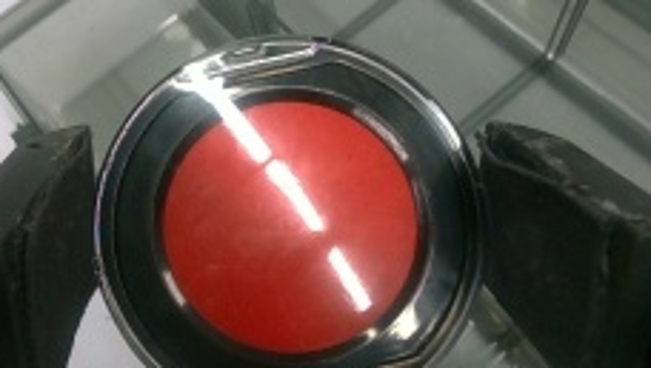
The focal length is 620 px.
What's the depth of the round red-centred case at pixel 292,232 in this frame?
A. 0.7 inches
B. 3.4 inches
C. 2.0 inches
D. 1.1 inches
B.
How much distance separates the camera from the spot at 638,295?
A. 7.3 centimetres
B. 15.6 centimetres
A.
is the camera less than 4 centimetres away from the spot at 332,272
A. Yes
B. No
B.
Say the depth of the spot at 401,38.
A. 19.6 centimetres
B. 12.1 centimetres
A.
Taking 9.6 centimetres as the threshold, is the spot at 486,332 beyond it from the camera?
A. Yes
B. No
A.
